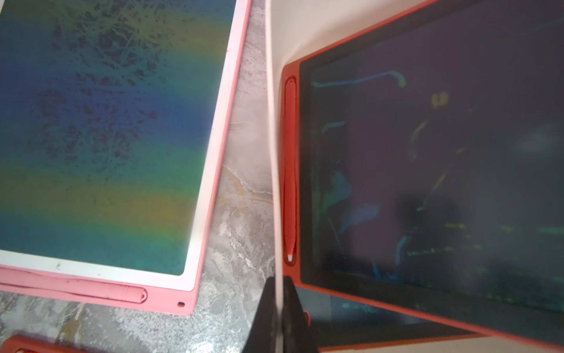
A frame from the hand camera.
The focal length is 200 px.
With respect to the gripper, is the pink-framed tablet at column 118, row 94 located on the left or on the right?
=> Looks like left.
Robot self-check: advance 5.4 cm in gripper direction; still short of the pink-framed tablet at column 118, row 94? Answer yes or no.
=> yes
